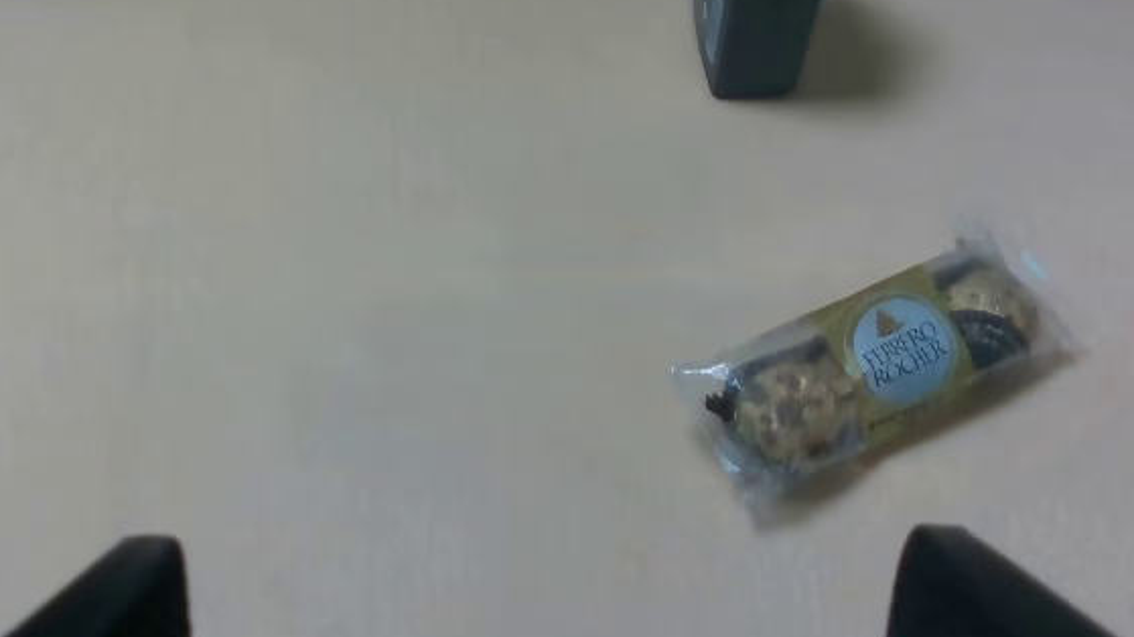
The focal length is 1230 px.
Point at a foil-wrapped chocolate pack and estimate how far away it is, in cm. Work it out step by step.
Location: (794, 402)
Opposite edges: (708, 440), (1025, 284)
Size in the image = sqrt((1025 - 708)**2 + (440 - 284)**2) = 353 px
Actual size ~ 11.6 cm
Depth = focal length * actual size / size in the image = 1230 * 11.6 / 353 = 40.4 cm
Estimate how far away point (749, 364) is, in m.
0.390
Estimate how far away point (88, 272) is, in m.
0.462
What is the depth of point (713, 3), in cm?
47.5
